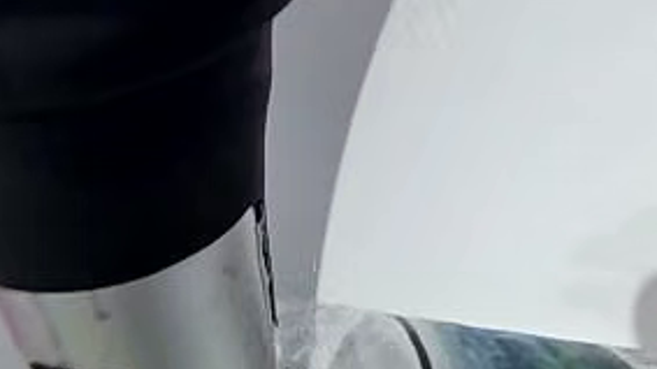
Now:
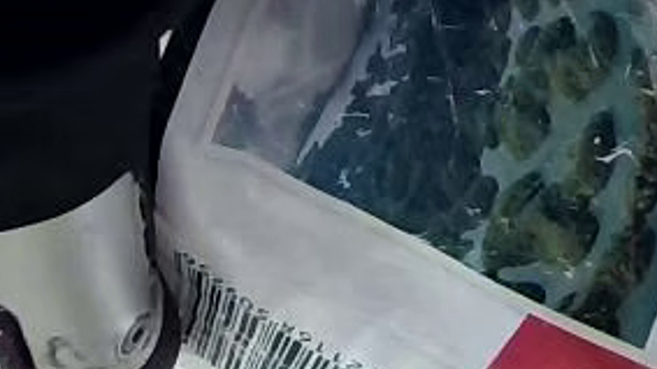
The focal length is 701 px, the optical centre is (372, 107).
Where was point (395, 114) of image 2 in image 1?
moved
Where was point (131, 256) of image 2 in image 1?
on the gripper
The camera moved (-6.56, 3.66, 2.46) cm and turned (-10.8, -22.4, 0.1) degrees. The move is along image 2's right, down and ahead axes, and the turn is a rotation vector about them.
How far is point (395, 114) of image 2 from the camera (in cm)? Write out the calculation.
Same point in image 1: it moved, so can't triangulate
Depth ≈ 8.0 cm
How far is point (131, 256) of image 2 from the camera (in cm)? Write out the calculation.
Same point in image 1: it moves with the camera, so can't triangulate
Depth ≈ 7.2 cm
